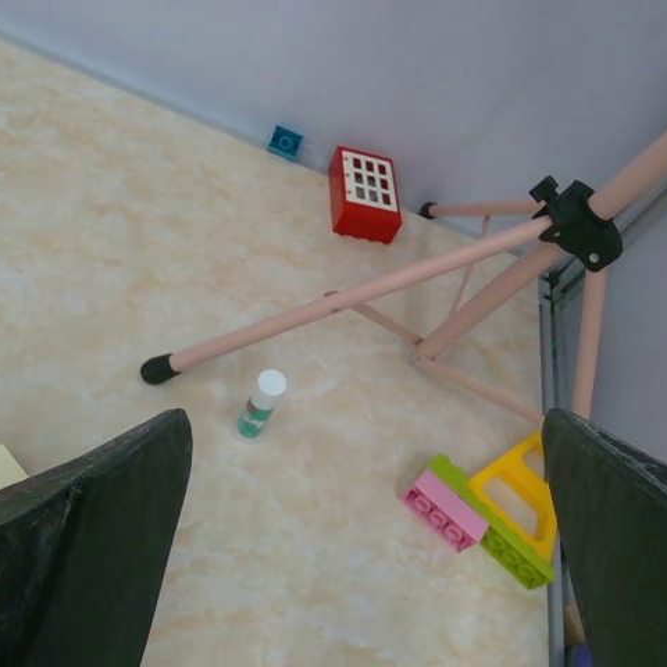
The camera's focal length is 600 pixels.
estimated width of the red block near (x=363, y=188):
2.7 in
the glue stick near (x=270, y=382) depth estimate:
15.6 in
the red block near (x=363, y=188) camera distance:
24.1 in
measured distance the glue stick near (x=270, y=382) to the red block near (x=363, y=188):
11.3 in
